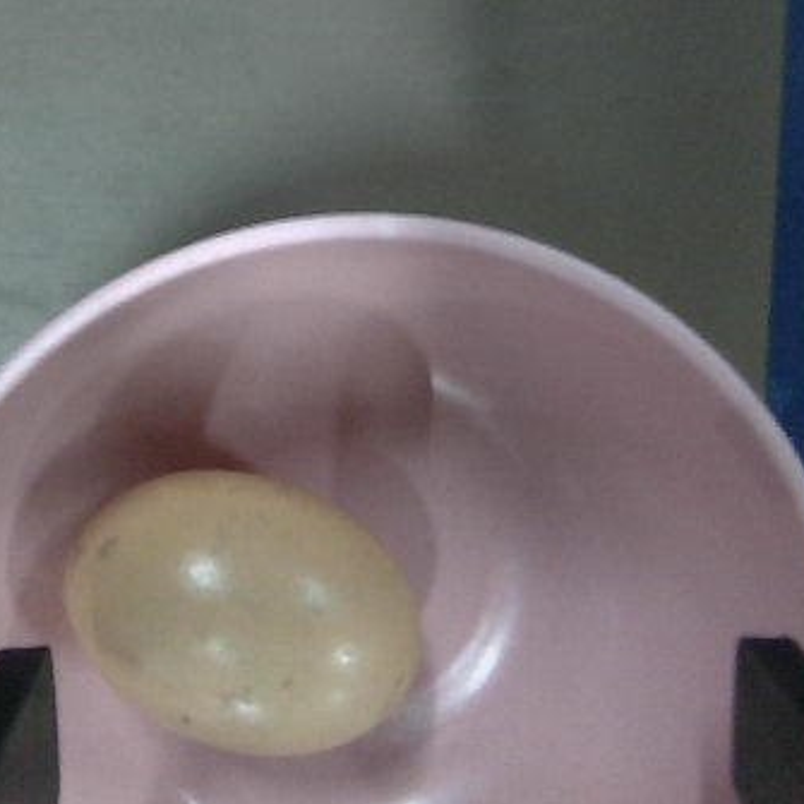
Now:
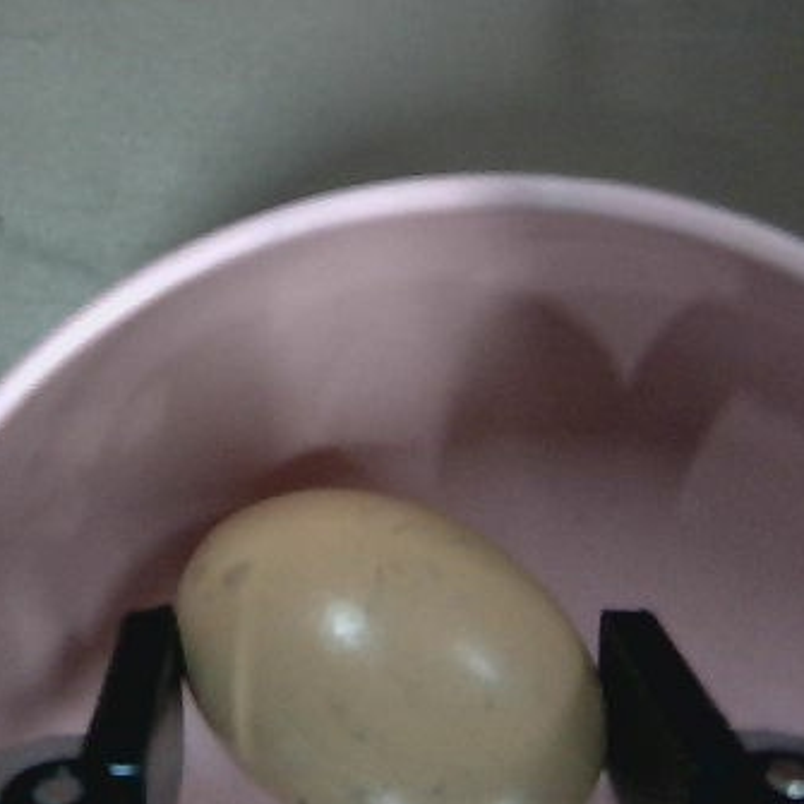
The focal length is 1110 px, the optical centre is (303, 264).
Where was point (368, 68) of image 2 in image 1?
[258, 133]
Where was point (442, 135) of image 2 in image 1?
[320, 183]
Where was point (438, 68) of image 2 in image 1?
[313, 131]
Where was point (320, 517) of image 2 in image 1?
[235, 488]
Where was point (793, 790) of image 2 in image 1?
on the gripper
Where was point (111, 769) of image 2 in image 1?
on the gripper
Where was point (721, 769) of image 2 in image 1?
on the gripper
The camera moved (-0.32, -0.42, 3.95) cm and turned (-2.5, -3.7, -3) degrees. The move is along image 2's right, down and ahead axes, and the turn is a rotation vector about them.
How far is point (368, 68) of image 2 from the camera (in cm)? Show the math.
Same point in image 1: (258, 133)
Lens distortion: small
Without the rotation = (258, 133) rotated by (2.5, 3.7, 3) degrees = (338, 83)
Shift in x = 338 - 368 = -30 px
Pixels from centre = 338 - 303 = 35 px
Depth = (focal length * move right - pixels from centre * move ahead) / shift = (1110 * (-0.32) - 35 * 3.95) / (-30) = (-355.2 - 138.25) / (-30) = -493.45 / (-30) = 16.4 cm
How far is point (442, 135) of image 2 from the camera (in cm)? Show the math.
Same point in image 1: (320, 183)
Lens distortion: small
Without the rotation = (320, 183) rotated by (2.5, 3.7, 3) degrees = (398, 137)
Shift in x = 398 - 442 = -44 px
Pixels from centre = 398 - 303 = 95 px
Depth = (focal length * move right - pixels from centre * move ahead) / shift = (1110 * (-0.32) - 95 * 3.95) / (-44) = (-355.2 - 375.25) / (-44) = -730.45 / (-44) = 16.6 cm
